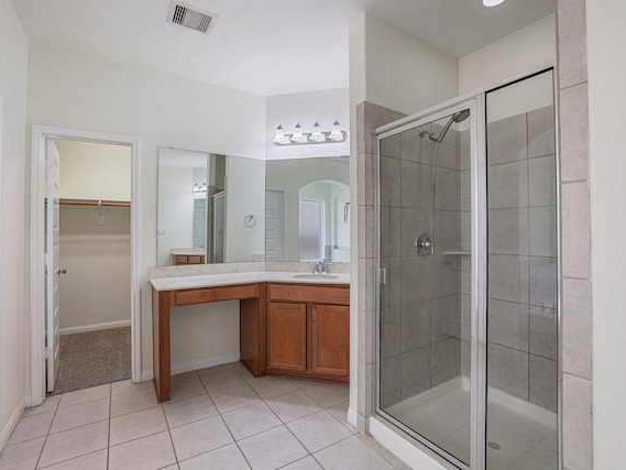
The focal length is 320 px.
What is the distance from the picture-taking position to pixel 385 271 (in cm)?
206

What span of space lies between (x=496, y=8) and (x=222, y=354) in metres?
3.42

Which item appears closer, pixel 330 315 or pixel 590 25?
pixel 590 25

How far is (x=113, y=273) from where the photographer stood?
3.98 m

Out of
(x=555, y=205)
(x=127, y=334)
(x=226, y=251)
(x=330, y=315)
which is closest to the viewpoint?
(x=555, y=205)

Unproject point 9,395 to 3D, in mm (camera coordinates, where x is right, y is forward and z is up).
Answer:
(-1889, 1929, -998)

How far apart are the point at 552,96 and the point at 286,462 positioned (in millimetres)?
2159

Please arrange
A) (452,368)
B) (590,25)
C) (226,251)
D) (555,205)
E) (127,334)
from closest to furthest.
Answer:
(590,25) → (555,205) → (452,368) → (226,251) → (127,334)

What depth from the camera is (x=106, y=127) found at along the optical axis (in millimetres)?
2498

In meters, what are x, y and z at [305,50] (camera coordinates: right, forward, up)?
(-0.06, 2.44, 1.42)

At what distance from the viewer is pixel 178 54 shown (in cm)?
247

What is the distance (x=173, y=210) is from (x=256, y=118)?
124 centimetres

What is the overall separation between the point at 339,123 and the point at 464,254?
5.74 feet

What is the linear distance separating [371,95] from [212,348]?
254 centimetres

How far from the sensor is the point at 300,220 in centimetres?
309

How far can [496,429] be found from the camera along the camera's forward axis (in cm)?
154

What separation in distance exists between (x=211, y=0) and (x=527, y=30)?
210 cm

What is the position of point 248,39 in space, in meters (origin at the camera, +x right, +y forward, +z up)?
(-0.47, 2.29, 1.42)

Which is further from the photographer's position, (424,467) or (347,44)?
(347,44)

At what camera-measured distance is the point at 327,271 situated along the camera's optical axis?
2.99 m

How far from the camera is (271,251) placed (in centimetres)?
316

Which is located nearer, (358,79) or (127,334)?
(358,79)

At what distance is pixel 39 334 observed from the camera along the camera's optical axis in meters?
2.25
